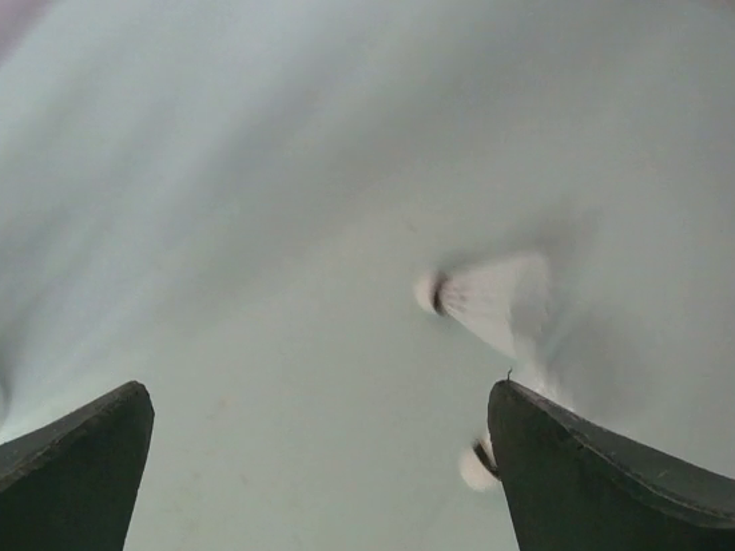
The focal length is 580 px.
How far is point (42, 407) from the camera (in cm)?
47.6
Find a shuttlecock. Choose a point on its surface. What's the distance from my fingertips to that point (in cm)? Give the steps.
Where the fingertips would meet: pixel (316, 391), depth ≈ 14.9 cm
Shuttlecock: pixel (492, 294), depth ≈ 33.5 cm
Ahead = object depth − fingertip depth = 33.5 − 14.9 = 18.6 cm
Right of the fingertips ≈ 10.2 cm
Down from the fingertips ≈ -3.4 cm
Distance = √(ahead² + right² + down²) = √(18.6² + 10.2² + (-3.4)²) = 21.5 cm
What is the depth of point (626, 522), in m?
0.081
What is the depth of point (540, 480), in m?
0.113
